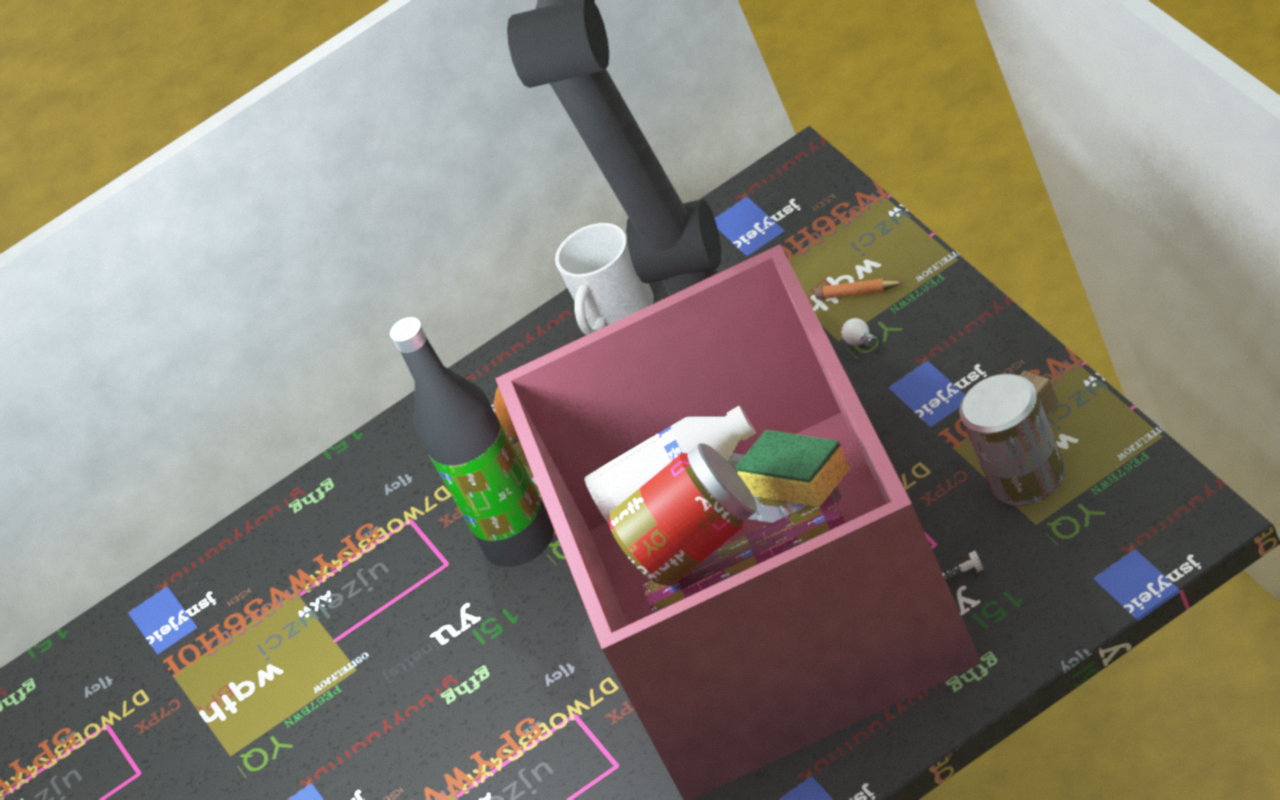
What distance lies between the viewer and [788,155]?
4221 mm

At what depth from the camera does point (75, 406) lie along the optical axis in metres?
4.091

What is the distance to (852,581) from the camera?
351.4 centimetres

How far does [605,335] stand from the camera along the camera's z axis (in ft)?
12.386

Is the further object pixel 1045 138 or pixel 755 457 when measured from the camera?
pixel 1045 138

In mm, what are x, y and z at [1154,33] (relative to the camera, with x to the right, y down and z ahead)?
(498, -355, 3840)

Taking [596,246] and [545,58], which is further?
[596,246]

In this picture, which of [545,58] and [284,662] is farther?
[284,662]

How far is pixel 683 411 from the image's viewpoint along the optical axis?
3857mm

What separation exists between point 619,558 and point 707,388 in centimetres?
18.9

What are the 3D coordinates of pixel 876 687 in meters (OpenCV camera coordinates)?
(0.215, 0.261, 3.603)

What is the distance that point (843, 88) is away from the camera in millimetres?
5580

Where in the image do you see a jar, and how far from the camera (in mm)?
(682, 514), 3547 mm

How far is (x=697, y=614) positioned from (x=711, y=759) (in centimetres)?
17.9

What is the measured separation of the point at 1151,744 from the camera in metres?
4.555

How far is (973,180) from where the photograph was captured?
534.7 centimetres

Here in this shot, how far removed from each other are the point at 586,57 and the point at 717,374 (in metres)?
0.355

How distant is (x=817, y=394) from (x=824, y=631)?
40.7 cm

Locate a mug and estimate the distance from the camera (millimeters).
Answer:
(601, 276), 4064 millimeters
